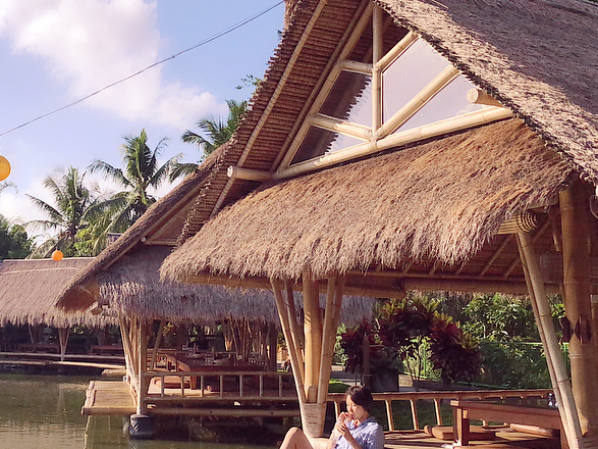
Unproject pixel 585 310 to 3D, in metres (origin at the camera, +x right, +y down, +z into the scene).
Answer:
(1.67, 0.51, 5.14)

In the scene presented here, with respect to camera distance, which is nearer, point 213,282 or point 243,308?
point 213,282

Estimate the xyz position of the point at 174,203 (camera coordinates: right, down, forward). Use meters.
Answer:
(-1.74, -0.29, 11.66)

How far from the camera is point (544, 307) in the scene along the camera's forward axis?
4955 mm

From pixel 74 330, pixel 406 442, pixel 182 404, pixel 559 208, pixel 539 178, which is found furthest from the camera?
pixel 74 330

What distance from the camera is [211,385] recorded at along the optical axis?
40.8 ft

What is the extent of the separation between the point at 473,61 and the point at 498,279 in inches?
168

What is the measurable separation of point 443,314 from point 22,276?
13785 mm

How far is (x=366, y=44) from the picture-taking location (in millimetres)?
7043

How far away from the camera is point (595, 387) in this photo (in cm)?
509

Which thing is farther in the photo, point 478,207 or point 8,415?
point 8,415

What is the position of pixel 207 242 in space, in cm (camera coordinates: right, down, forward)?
(-82, 16, 745)

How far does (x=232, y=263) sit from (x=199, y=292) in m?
6.27

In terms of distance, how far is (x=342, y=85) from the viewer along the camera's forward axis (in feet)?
23.7

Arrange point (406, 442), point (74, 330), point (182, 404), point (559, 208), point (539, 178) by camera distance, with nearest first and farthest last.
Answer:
point (539, 178) < point (559, 208) < point (406, 442) < point (182, 404) < point (74, 330)

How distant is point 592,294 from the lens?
223 inches

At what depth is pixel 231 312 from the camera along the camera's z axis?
13.1m

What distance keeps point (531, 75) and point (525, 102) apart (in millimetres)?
438

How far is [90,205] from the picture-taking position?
32.2 m

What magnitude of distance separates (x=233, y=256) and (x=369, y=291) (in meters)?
2.30

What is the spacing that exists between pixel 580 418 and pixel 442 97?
97.0 inches

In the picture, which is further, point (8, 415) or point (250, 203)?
point (8, 415)

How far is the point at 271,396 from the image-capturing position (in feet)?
39.5
